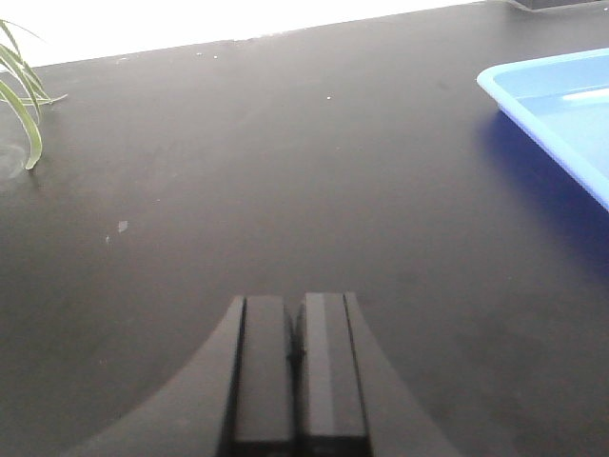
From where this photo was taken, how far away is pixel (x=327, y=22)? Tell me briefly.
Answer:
The camera is separated from pixel (x=327, y=22) by 77.4 cm.
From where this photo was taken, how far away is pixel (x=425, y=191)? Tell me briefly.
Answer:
The camera is separated from pixel (x=425, y=191) by 36.5 cm.
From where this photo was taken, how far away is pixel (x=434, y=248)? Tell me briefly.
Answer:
The camera is separated from pixel (x=434, y=248) by 31.2 cm.
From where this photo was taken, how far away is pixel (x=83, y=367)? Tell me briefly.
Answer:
The camera is separated from pixel (x=83, y=367) by 27.3 cm.
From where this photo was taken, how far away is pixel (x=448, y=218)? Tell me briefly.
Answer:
The camera is separated from pixel (x=448, y=218) by 33.6 cm.
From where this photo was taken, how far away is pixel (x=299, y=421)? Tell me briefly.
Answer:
The camera is separated from pixel (x=299, y=421) by 7.7 cm.
